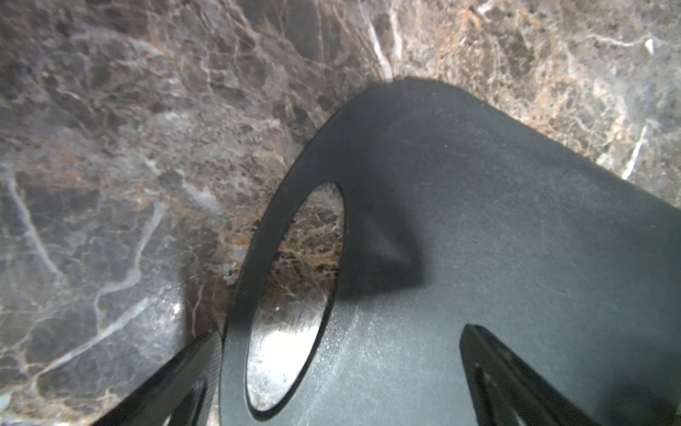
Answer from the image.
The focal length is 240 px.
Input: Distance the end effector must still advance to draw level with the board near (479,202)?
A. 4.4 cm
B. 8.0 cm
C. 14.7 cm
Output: A
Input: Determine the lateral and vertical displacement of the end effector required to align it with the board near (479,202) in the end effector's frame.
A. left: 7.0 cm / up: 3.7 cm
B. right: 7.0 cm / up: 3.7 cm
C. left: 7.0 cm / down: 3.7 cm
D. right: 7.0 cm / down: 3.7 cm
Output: B
